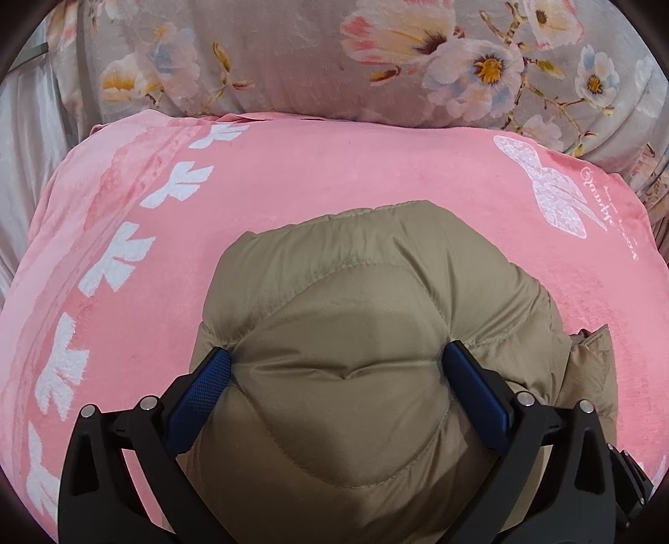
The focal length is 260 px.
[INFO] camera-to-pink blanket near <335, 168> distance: 31 centimetres
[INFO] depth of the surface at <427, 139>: 37 centimetres
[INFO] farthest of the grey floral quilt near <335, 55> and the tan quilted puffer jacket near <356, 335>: The grey floral quilt
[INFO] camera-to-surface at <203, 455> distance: 7 centimetres
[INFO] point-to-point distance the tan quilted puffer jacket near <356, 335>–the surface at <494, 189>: 31 centimetres
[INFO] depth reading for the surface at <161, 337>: 17 centimetres
